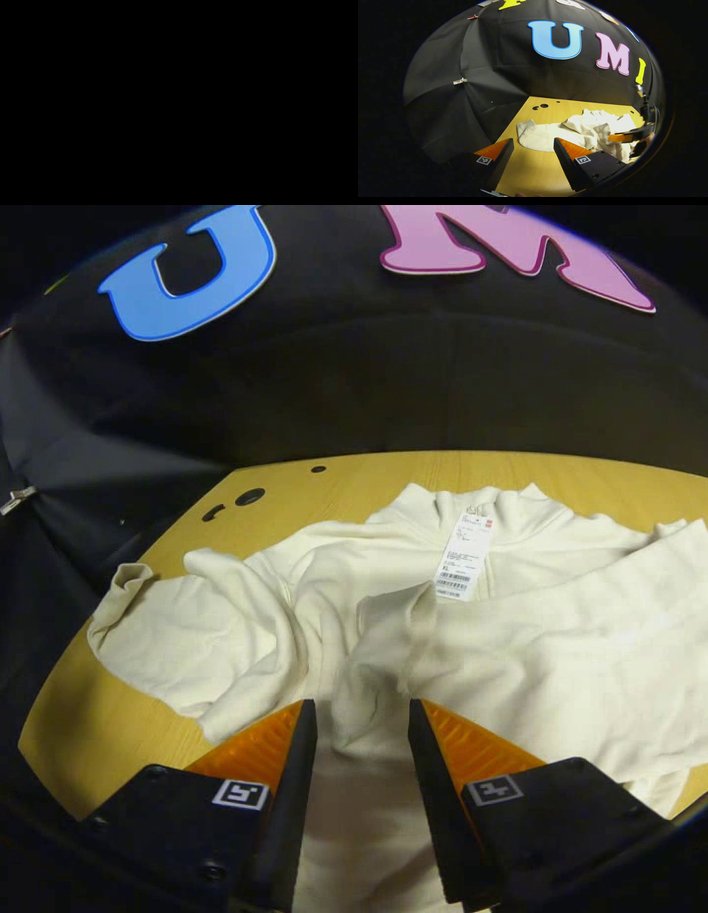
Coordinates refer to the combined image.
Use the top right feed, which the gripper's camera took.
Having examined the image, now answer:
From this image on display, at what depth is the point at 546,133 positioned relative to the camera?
0.349 metres

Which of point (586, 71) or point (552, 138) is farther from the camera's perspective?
point (586, 71)

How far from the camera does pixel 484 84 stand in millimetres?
525

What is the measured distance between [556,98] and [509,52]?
49.6cm

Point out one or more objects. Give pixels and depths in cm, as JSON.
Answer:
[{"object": "sleeve", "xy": [535, 133], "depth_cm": 34.7}]

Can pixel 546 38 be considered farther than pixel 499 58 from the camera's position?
No

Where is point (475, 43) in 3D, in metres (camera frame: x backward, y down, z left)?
(-0.384, -0.443, 0.396)

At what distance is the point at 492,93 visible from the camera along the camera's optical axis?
0.584 metres

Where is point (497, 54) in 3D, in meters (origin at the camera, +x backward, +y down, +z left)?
(-0.480, -0.351, 0.241)

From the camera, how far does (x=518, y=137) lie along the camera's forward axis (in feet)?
1.082

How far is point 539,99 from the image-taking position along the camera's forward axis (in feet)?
2.155

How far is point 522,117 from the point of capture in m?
0.466

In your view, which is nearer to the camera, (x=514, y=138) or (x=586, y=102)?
(x=514, y=138)

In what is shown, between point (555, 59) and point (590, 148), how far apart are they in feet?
1.749

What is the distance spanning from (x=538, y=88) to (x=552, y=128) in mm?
349

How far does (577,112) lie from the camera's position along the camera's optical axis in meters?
0.482

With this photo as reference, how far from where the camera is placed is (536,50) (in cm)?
43.1

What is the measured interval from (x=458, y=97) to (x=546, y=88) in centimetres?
60.8
